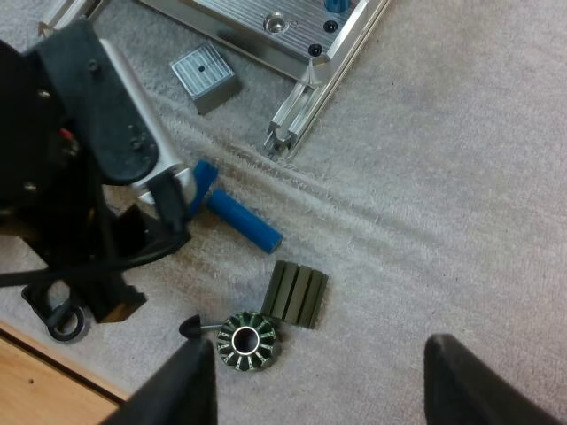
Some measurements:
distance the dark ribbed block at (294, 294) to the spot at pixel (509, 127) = 0.22 metres
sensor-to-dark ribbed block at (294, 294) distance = 0.39 metres
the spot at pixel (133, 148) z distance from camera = 0.23 metres
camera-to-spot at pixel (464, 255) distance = 0.41 metres
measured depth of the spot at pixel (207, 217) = 0.43 metres
